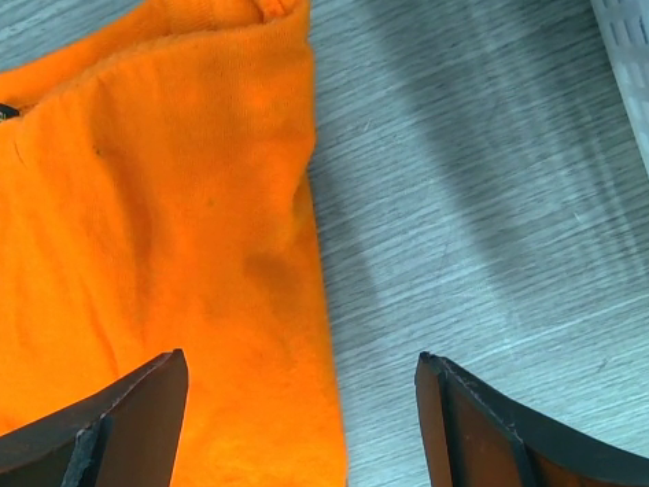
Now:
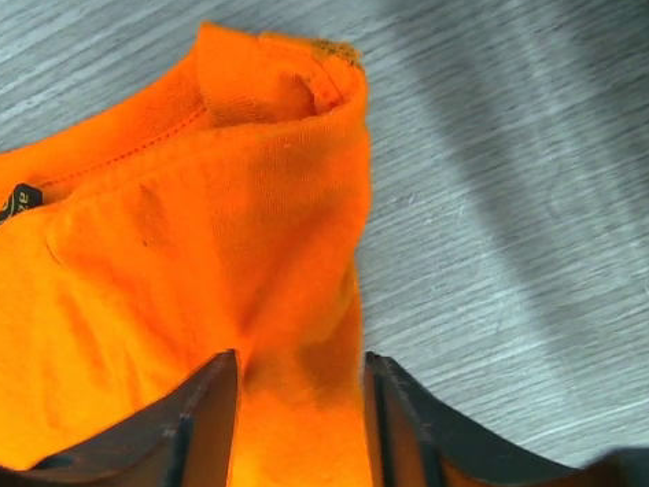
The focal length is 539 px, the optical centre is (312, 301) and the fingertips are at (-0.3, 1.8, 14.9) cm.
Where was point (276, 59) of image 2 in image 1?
out of view
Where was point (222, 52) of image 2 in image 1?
out of view
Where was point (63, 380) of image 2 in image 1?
[33, 298]
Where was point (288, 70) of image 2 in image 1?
out of view
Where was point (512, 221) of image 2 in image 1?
[456, 150]
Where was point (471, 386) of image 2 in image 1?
[422, 306]
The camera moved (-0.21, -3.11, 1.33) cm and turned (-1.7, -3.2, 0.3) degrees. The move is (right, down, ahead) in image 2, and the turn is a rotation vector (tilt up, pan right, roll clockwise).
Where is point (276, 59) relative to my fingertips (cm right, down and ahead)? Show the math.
In image 1: out of view, so can't triangulate
Depth by eye ~ 13.5 cm
Right of the camera = (x - centre x) * depth / focal length = (276 - 312) * 13.5 / 539 = -0.9 cm
Down from the camera = (y - centre y) * depth / focal length = (59 - 301) * 13.5 / 539 = -6.1 cm
From the fingertips = (right, down, depth) - fingertips = (-0.9, -6.1, 13.5) - (-0.3, 1.8, 14.9) = (-0.6, -7.9, -1.4) cm
Would closing now pinch that exact spot? no
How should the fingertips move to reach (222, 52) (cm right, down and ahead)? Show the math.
In image 1: out of view, so can't triangulate
Depth by eye ~ 13.9 cm
Right of the camera = (x - centre x) * depth / focal length = (222 - 312) * 13.9 / 539 = -2.3 cm
Down from the camera = (y - centre y) * depth / focal length = (52 - 301) * 13.9 / 539 = -6.4 cm
From the fingertips = (right, down, depth) - fingertips = (-2.3, -6.4, 13.9) - (-0.3, 1.8, 14.9) = (-2.0, -8.2, -1.0) cm
Would closing now pinch that exact spot? no
